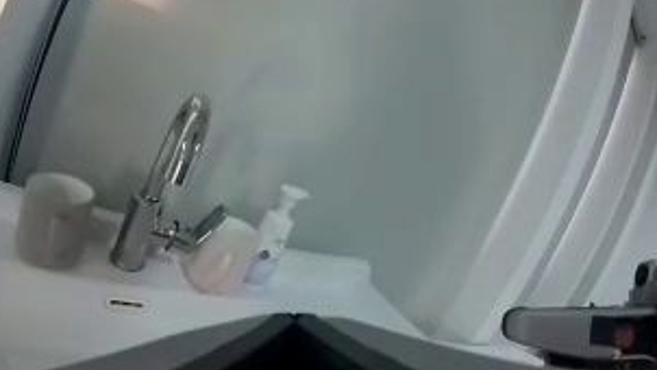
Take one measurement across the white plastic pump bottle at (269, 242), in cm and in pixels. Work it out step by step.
Real span ≈ 16.5 cm
Endpoints: (252, 281), (293, 188)
Span in the image = √((293 − 252)² + (281 − 188)²) = 102 px
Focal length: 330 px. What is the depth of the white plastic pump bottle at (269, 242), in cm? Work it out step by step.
Depth = focal length × real span / span in the image = 330 × 16.5 / 102 = 53.4 cm
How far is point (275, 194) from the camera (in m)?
0.712
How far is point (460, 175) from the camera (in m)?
0.983
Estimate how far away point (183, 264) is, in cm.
47.4
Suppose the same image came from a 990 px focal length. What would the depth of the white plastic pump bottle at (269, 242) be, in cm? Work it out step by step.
Depth = focal length × real span / span in the image = 990 × 16.5 / 102 = 160.1 cm
